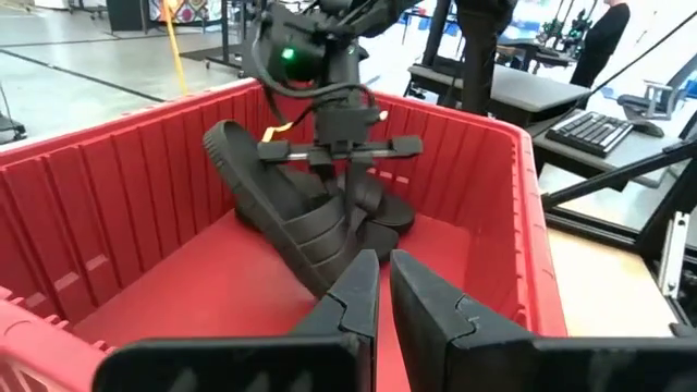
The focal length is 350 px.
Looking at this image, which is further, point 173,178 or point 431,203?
point 431,203

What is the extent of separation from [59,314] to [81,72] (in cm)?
430.6

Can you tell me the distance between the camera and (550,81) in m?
1.375

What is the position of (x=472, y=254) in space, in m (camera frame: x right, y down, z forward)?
(0.190, 0.086, 0.555)

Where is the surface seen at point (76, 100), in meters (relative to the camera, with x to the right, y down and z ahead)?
(-2.365, -0.854, 3.003)

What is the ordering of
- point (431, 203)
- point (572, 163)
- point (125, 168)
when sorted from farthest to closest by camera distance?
point (572, 163) > point (431, 203) > point (125, 168)

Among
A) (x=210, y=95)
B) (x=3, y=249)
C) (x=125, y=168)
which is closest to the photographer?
(x=3, y=249)

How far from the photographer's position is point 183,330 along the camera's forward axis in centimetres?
38.9

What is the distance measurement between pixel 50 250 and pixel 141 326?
0.392 feet

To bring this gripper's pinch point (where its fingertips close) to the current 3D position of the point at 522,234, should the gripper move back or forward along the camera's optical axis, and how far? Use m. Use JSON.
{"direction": "forward", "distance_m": 0.194}

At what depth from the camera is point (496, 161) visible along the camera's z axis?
0.542 meters

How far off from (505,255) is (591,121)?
1.118 metres

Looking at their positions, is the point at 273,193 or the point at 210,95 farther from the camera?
the point at 210,95

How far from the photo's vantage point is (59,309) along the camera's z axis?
34.4 centimetres

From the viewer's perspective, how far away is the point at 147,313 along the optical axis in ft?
1.301

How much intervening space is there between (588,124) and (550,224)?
595 mm

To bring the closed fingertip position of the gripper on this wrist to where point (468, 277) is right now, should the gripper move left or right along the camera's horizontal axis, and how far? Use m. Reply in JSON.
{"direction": "right", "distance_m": 0.160}

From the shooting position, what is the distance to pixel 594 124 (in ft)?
3.680

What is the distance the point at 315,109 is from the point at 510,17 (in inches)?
13.46

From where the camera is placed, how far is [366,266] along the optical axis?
0.092 metres

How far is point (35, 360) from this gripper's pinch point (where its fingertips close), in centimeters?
16.6

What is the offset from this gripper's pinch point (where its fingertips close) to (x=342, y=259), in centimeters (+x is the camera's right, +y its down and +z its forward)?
(-2.0, 4.5, 26.7)

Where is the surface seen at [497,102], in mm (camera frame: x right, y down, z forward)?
(434, -289, 1047)

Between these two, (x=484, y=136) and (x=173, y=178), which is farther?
(x=484, y=136)

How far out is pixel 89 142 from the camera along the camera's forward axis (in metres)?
0.324

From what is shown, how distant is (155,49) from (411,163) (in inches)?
210.20

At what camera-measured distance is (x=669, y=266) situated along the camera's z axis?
0.608m
